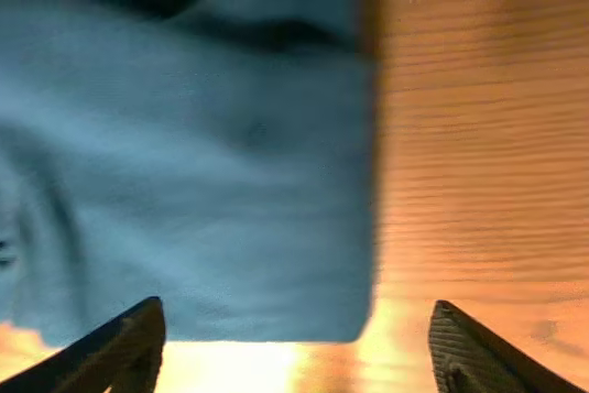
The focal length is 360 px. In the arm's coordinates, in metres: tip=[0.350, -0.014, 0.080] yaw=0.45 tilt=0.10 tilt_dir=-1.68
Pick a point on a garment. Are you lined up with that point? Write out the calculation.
Garment: at (161, 137)
Going straight down, the gripper lands at: (309, 173)
Error right in the picture ≈ -0.070 m
Error up in the picture ≈ 0.017 m
Picture right, in the arm's axes = (cos(yaw), sin(yaw)) = (cos(0.45), sin(0.45)) = (0.900, 0.435)
Picture up, in the arm's axes = (-sin(yaw), cos(yaw)) = (-0.435, 0.900)
Move = error right * picture right + error up * picture up = -0.070 * (0.900, 0.435) + 0.017 * (-0.435, 0.900) = (-0.070, -0.015) m
Target = tip + move = (0.350, -0.014) + (-0.070, -0.015) = (0.280, -0.029) m
Distance to move = sqrt((-0.070)^2 + (-0.015)^2) = 0.072 m
Lined up (within 0.02 m)? 0.072 >= 0.02, so no
